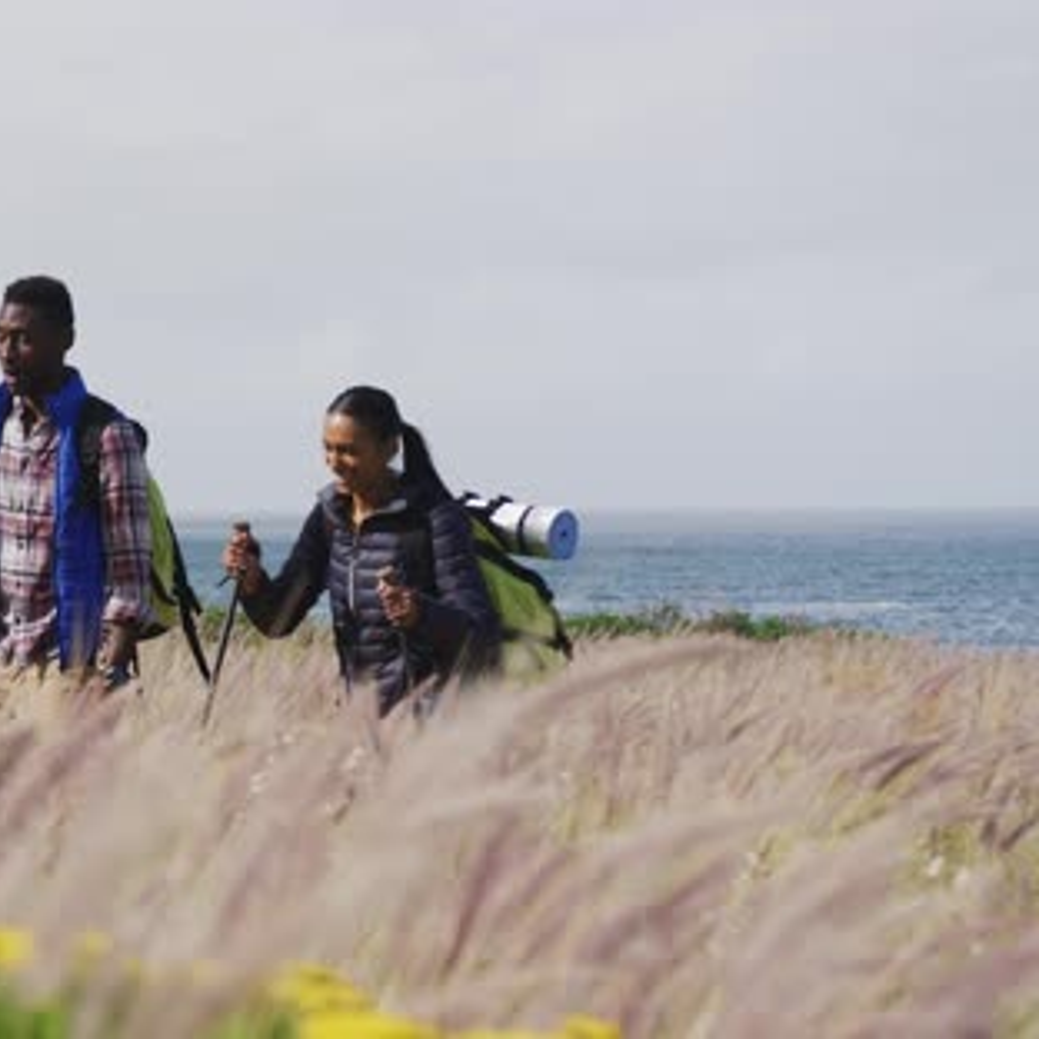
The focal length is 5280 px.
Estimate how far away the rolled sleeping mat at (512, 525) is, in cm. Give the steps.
Endpoints: (459, 501), (581, 527)
True span ≈ 28.6 cm
Apparent span = √((581 - 459)² + (527 - 501)²) = 125 px
Distance = focal length × true span / apparent span = 5280 × 28.6 / 125 = 1208.1 cm
